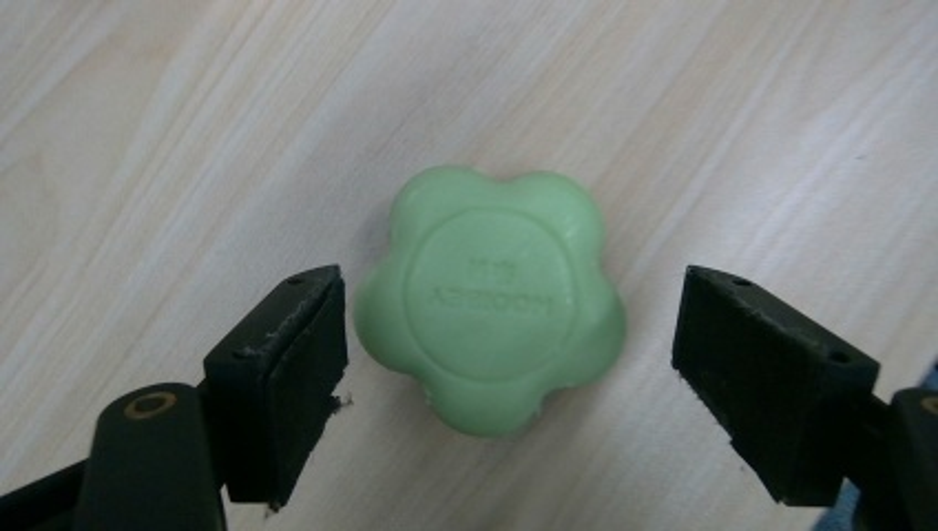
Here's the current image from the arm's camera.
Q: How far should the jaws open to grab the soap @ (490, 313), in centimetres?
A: About 6.1 centimetres
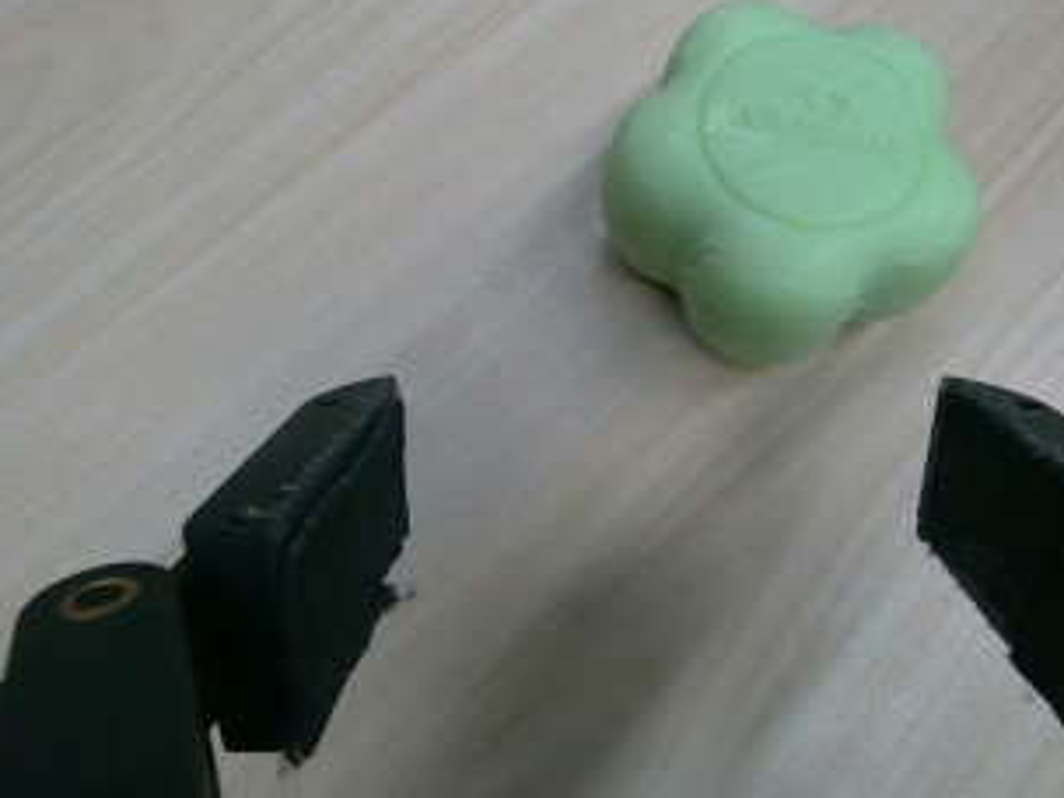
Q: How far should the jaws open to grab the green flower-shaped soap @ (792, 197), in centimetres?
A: About 6.1 centimetres
